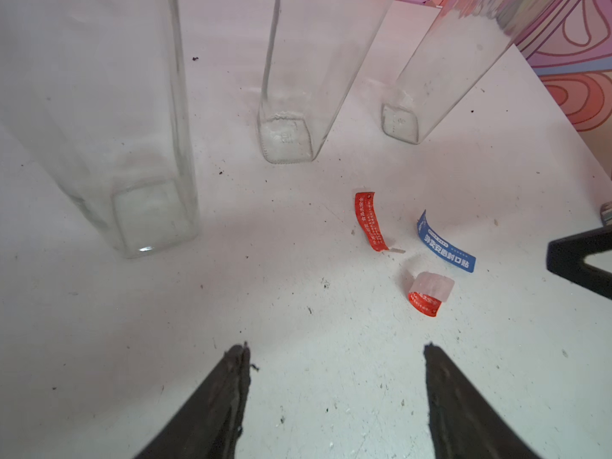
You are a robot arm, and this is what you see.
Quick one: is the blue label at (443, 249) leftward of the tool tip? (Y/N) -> N
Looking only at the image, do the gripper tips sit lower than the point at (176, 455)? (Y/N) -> N
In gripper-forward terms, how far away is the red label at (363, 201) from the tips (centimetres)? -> roughly 18.6 cm
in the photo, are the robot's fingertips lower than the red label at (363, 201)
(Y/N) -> Y
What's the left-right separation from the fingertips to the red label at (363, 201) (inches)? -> right by 1.2 in
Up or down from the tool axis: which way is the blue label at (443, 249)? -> down
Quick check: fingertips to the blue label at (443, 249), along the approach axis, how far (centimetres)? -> roughly 17.6 cm
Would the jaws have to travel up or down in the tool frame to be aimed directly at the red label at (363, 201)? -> down
